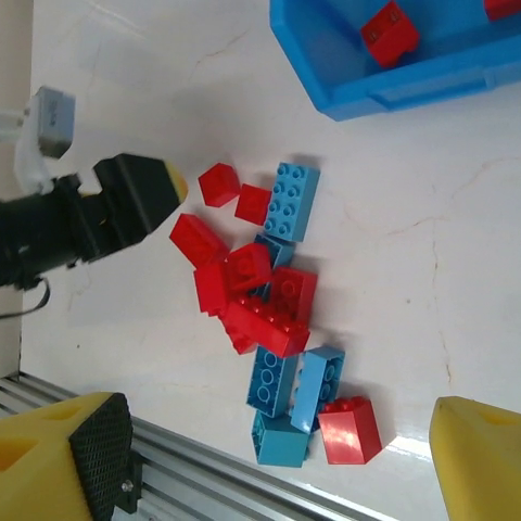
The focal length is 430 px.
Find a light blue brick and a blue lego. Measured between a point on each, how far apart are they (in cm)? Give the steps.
Light blue brick: at (280, 445), depth ≈ 35.2 cm
Blue lego: at (319, 377), depth ≈ 32.8 cm
Offset across the image ≈ 7.0 cm
Depth offset = 35.2 - 32.8 = 2.4 cm
Total distance = sqrt(offset across the image^2 + depth offset^2) = sqrt(7.0^2 + 2.4^2) = 7.4 cm
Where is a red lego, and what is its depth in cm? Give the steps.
Location: (347, 420)
Opposite edges: (322, 437), (375, 426)
Span in pixels = sqrt((375 - 322)^2 + (437 - 426)^2) = 54 px
Actual span ≈ 4.1 cm
Distance from the camera = focal length * actual span / span in pixels = 430 * 4.1 / 54 = 32.6 cm
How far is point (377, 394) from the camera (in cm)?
33.3
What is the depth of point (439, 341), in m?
0.306
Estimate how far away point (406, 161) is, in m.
0.322
